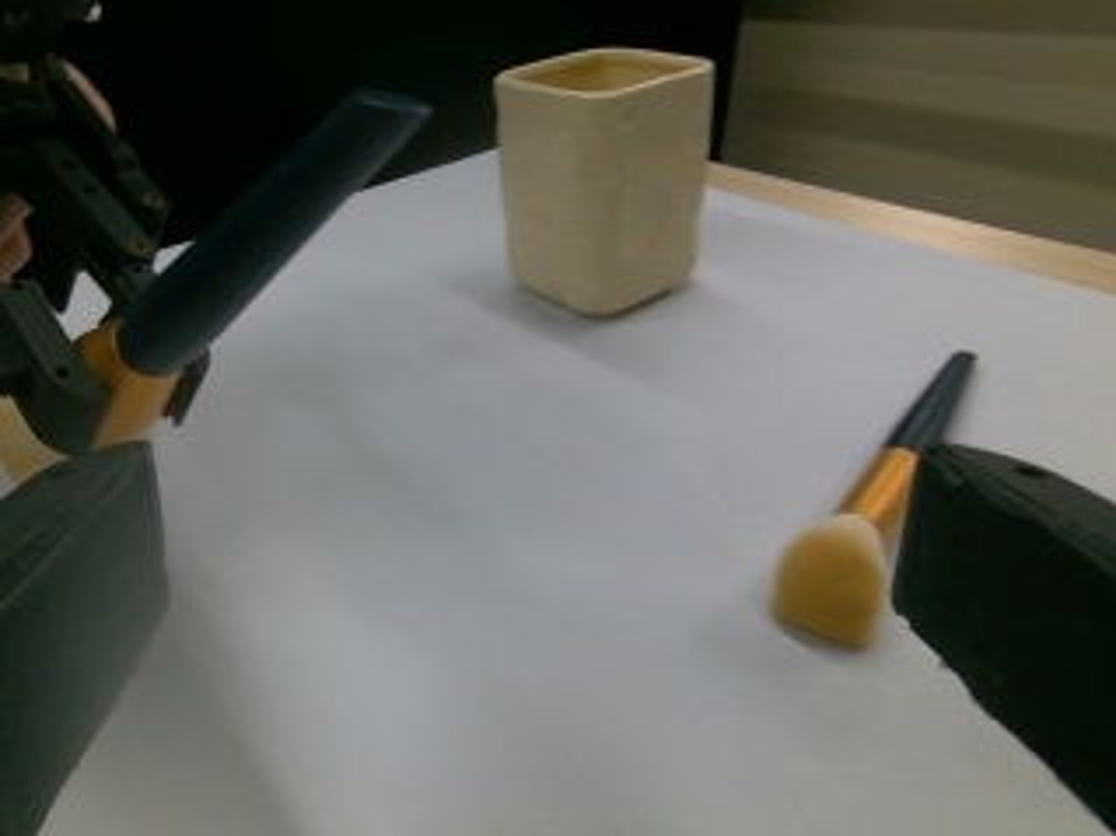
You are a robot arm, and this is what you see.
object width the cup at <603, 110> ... 96 mm
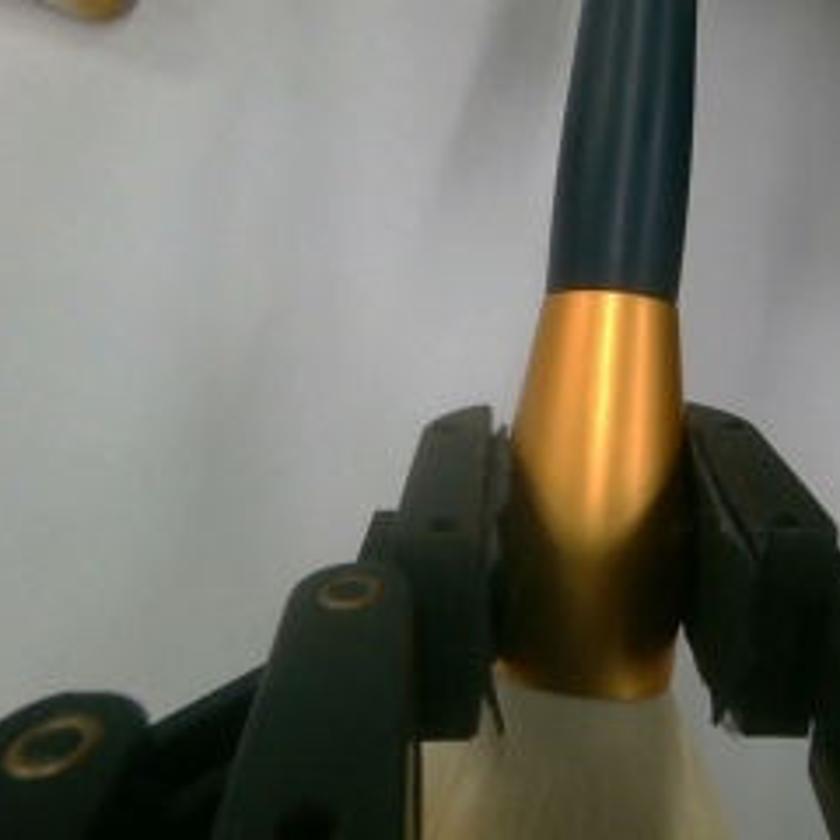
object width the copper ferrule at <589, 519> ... 17 mm
